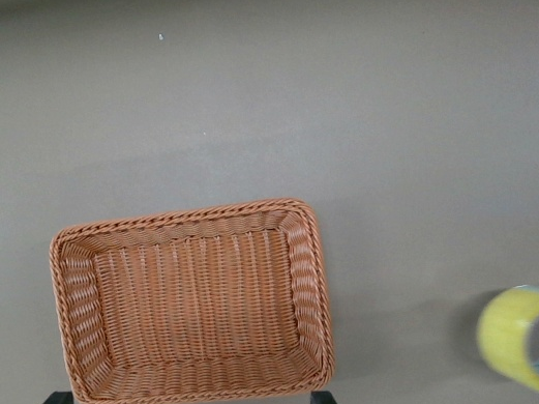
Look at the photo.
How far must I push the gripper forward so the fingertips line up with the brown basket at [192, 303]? 0.386 meters
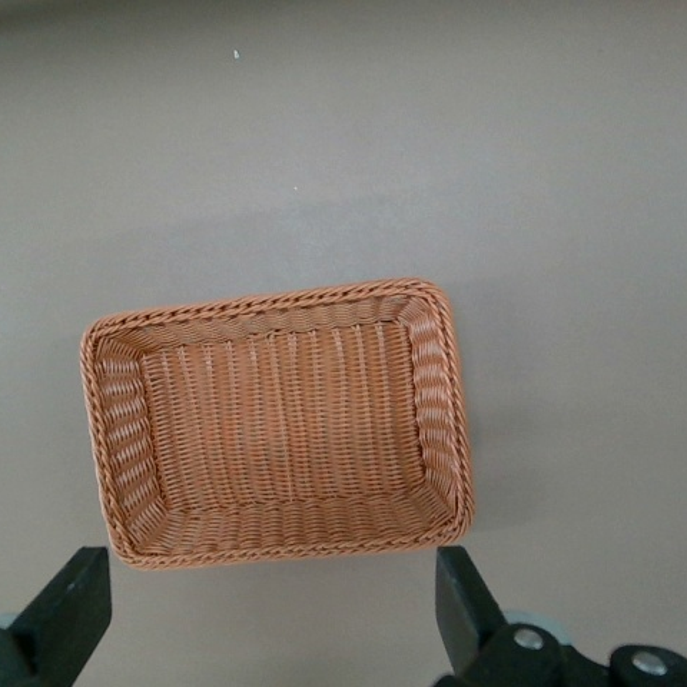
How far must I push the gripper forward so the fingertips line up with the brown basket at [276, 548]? 0.321 meters
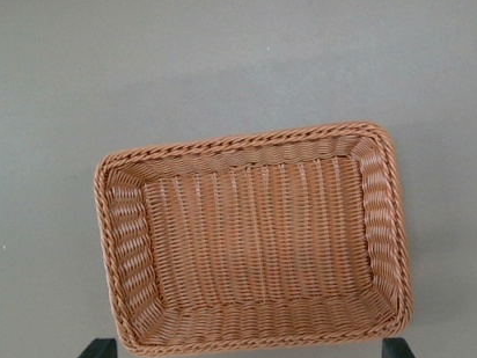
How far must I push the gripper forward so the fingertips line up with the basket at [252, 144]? 0.327 meters
